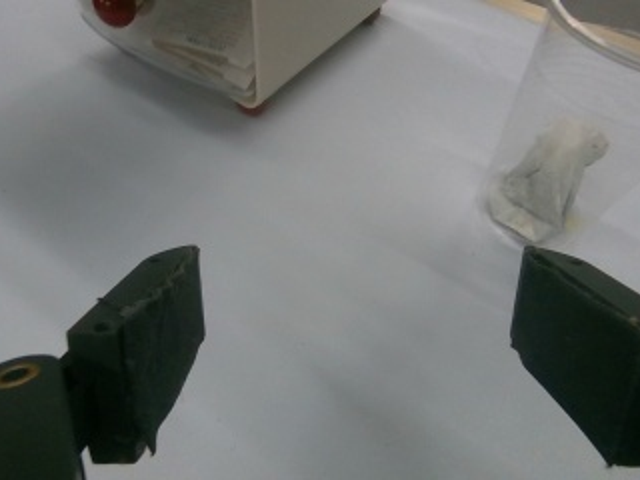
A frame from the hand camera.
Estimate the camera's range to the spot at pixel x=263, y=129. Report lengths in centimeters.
22.7 cm

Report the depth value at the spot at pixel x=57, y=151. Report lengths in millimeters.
209 mm

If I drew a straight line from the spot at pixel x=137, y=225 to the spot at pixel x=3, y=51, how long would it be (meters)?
0.166 m

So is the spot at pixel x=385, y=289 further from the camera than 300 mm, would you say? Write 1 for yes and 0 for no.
0

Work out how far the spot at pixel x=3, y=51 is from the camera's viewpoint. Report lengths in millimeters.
255 mm

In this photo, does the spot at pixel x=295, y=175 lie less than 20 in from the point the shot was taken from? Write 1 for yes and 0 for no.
1

